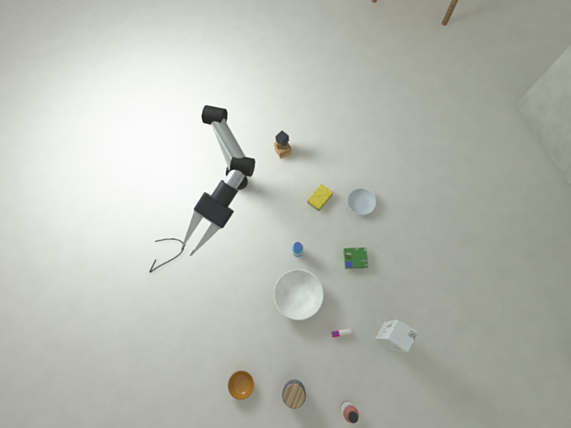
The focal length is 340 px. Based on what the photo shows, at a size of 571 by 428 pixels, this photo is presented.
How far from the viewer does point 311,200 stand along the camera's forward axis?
136.8 centimetres

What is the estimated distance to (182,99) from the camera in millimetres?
1605

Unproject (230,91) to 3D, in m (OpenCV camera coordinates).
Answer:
(-0.265, -0.586, 1.610)

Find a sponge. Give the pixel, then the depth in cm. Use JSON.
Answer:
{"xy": [320, 197], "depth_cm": 137.2}

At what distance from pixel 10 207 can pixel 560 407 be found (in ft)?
7.279

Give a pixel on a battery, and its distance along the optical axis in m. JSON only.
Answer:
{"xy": [341, 332], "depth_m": 1.199}

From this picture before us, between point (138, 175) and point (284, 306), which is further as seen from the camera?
point (138, 175)

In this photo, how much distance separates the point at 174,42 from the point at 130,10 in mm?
362

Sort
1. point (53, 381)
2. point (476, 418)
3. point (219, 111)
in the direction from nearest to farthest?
point (219, 111), point (476, 418), point (53, 381)

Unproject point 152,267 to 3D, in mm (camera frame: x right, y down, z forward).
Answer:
(-524, 212, 1325)

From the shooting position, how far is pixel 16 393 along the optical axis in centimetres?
119.1

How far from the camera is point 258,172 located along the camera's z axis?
145.6 centimetres

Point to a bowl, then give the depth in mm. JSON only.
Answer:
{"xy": [361, 201], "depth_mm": 1386}

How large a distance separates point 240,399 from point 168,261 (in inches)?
22.42

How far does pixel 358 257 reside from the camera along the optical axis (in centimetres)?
128.1

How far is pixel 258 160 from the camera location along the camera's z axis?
1476mm

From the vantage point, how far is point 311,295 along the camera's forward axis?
126.2 centimetres

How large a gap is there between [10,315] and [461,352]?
1.675 metres

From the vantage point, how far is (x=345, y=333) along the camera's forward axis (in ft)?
3.930

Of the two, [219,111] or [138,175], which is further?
[138,175]
